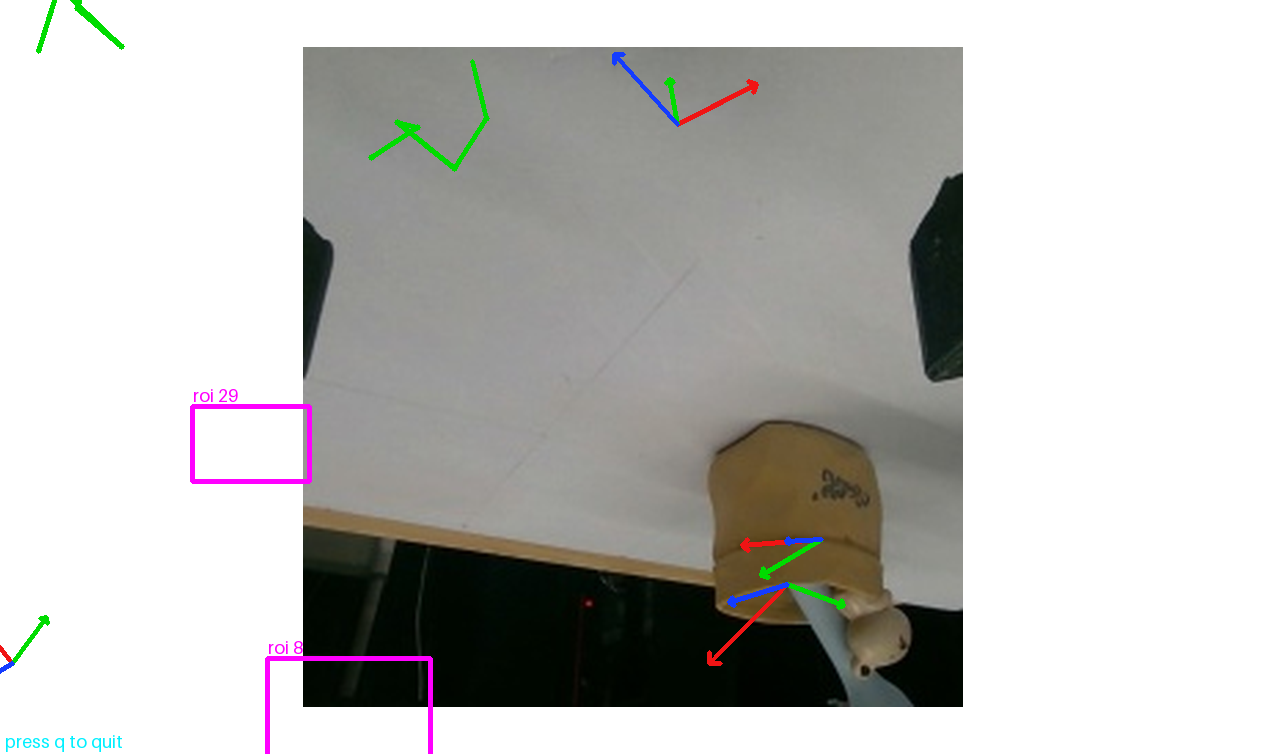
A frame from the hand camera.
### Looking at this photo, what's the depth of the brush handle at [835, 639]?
10.3 inches.

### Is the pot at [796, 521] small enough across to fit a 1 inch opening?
No.

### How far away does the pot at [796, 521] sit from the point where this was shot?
10.0 inches.

